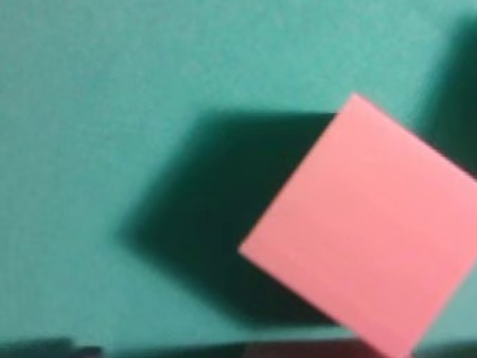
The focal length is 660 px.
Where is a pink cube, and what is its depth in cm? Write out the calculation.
Pixel: (377, 228)
Opposite edges: (295, 170), (455, 288)
Span in pixels = sqrt((455 - 295)^2 + (288 - 170)^2) = 199 px
True span: about 3.0 cm
Depth = focal length * true span / span in pixels = 660 * 3.0 / 199 = 9.9 cm
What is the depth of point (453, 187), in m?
0.101
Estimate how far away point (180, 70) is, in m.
0.128
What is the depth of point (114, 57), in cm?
12.8
